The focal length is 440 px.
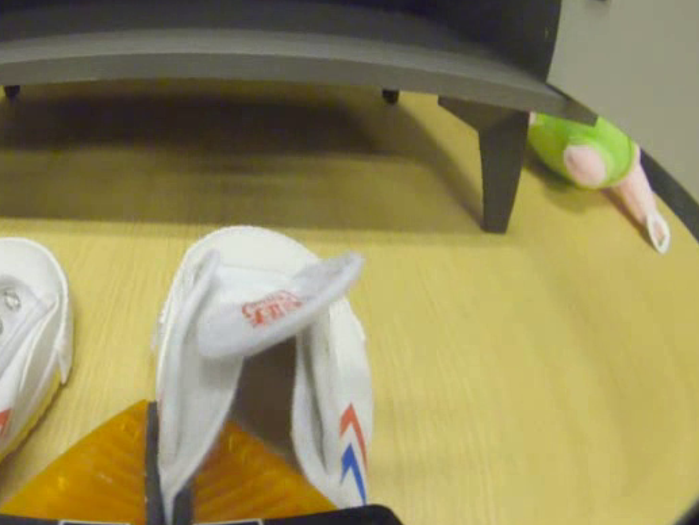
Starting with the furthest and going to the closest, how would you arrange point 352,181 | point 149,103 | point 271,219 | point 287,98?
point 287,98
point 149,103
point 352,181
point 271,219

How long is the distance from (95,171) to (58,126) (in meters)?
0.11

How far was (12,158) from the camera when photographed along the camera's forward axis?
269 millimetres

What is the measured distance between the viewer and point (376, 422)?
0.612 ft

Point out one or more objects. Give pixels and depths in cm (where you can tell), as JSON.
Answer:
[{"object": "green plush toy", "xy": [575, 152]}, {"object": "white canvas shoe", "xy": [271, 348]}, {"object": "grey shoe cabinet", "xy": [184, 43], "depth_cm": 17.6}]

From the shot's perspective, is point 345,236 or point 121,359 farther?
point 345,236

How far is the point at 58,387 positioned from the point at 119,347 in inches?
1.47

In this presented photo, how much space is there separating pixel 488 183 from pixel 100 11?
33.1cm

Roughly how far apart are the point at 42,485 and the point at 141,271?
0.16 m

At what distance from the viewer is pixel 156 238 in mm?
238

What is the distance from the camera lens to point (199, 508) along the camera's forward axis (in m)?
0.09

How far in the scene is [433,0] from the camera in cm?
37.4

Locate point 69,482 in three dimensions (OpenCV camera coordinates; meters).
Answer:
(-0.063, 0.067, 0.081)

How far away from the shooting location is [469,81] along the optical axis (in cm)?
21.3

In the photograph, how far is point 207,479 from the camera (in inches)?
3.96

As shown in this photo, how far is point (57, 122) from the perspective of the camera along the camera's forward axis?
0.33 m

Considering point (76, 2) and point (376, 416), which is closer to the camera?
point (376, 416)

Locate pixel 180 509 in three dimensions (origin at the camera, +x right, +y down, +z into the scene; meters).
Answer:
(-0.032, 0.068, 0.082)
